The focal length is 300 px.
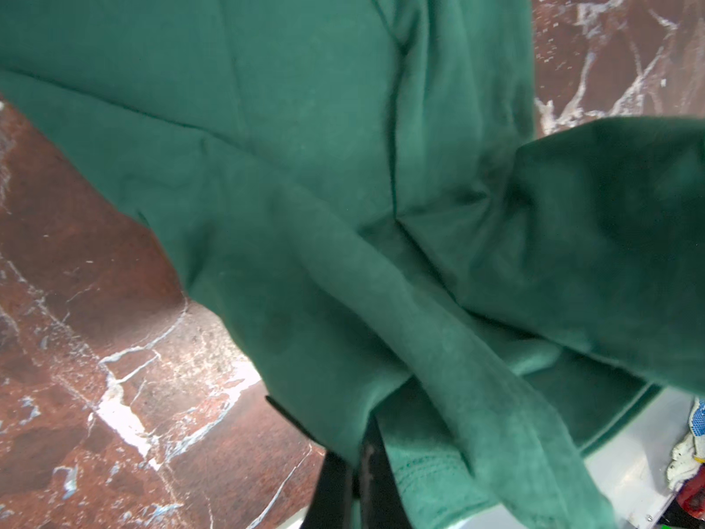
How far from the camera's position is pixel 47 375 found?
0.419 feet

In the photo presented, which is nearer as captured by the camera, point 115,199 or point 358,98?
point 115,199

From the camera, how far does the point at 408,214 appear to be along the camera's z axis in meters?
0.177

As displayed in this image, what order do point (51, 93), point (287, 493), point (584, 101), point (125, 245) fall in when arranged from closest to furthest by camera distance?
point (51, 93) → point (125, 245) → point (287, 493) → point (584, 101)

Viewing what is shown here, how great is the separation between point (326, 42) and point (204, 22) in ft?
0.177

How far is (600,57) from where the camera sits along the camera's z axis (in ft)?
0.808

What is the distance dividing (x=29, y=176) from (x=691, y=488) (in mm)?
1005

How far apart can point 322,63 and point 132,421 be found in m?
0.187

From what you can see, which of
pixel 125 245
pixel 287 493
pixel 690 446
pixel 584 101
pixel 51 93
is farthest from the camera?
pixel 690 446

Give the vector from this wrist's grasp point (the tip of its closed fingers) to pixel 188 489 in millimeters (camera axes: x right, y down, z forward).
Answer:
(-90, 64, 69)

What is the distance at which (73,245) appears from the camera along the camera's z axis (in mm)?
123

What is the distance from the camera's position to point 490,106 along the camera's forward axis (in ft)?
0.633

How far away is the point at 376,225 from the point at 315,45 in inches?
3.51

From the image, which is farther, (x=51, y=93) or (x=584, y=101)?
(x=584, y=101)

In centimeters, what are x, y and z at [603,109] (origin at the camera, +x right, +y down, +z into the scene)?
(22.5, -12.9, 26.2)

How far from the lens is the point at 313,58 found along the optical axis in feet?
0.470

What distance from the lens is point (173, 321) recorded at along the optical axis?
0.144 meters

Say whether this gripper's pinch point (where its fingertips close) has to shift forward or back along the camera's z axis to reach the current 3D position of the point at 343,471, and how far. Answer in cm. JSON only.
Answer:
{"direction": "back", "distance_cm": 2.4}

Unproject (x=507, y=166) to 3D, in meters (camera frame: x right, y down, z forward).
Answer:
(0.102, -0.060, 0.193)

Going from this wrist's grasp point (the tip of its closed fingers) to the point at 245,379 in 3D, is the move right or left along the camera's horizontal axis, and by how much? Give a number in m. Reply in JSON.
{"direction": "left", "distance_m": 0.059}

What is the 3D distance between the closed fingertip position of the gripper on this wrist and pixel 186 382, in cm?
10.3

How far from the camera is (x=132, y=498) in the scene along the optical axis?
0.498 feet

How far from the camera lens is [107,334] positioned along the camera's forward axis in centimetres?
13.4

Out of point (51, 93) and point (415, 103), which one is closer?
point (51, 93)

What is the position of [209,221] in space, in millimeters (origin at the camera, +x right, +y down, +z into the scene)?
(-62, -17, 130)

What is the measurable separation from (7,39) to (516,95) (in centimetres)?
25.3

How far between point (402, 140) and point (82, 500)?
0.231 metres
